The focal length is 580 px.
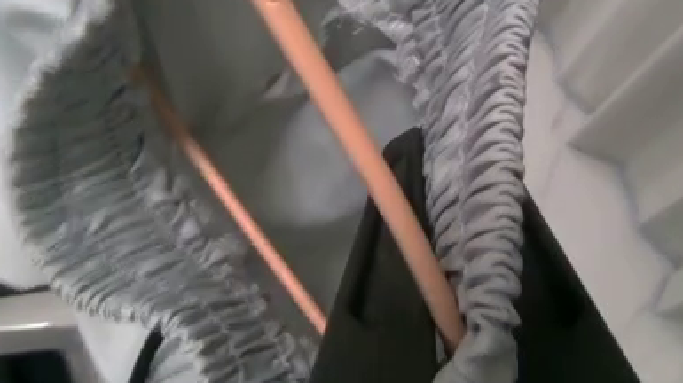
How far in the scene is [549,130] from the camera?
1374 mm

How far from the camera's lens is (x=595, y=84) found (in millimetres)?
1341

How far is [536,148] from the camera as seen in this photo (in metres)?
1.341

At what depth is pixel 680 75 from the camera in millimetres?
1090

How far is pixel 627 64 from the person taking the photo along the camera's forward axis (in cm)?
124.0

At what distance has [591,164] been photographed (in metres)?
1.356

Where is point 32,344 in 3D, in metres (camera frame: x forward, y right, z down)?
(0.781, -0.394, 0.196)

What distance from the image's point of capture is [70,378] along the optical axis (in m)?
0.780

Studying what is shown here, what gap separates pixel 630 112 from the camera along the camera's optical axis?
121.3 cm

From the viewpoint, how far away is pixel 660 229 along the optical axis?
1.251m
